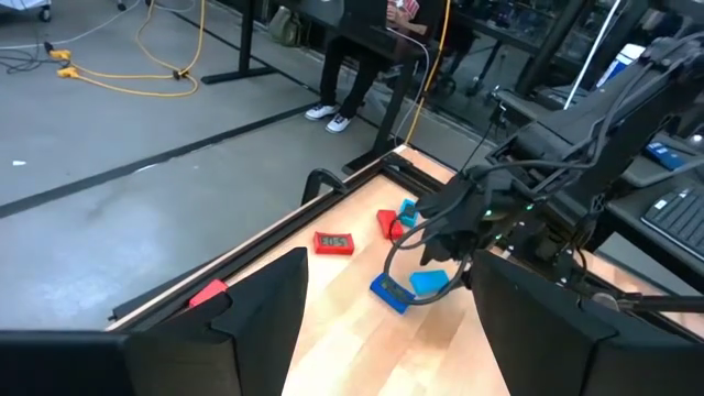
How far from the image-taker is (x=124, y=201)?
1618 millimetres

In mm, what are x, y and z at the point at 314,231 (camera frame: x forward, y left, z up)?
(595, 69, -50)

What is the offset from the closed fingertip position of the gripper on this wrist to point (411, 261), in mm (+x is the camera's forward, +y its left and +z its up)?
(500, -87, -83)

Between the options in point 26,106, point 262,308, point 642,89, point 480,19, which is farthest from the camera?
point 480,19

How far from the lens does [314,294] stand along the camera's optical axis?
50.3cm

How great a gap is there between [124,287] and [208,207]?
0.53m

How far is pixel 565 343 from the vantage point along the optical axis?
0.06 metres

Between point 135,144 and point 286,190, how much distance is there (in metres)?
0.86

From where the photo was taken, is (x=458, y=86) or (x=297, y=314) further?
(x=458, y=86)

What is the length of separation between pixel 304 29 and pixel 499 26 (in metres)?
1.91

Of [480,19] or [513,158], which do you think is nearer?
[513,158]

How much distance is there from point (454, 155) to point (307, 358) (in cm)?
267.2

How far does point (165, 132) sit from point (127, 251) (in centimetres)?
92.2

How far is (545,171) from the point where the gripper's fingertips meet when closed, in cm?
36.1

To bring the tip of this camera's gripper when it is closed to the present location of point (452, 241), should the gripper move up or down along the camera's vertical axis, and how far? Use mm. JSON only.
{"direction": "down", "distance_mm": 30}

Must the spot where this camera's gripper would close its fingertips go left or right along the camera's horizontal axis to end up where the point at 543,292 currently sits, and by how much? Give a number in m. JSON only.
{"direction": "right", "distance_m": 0.030}

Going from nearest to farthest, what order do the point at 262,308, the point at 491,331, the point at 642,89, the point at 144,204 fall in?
the point at 262,308 → the point at 491,331 → the point at 642,89 → the point at 144,204

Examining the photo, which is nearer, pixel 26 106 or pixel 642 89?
pixel 642 89

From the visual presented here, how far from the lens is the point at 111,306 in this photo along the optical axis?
1.25 metres

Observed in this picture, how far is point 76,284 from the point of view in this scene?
4.173 feet

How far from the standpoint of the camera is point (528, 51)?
302.4cm

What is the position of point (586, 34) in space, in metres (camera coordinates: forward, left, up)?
(2.662, -1.750, 1.263)

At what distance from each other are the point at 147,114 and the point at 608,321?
255.3cm

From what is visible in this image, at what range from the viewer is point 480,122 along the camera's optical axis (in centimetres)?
341.2

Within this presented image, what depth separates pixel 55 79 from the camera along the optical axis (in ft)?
7.16

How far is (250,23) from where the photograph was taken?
2.75 metres

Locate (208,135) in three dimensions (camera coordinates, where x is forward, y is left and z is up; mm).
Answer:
(2180, 903, 404)
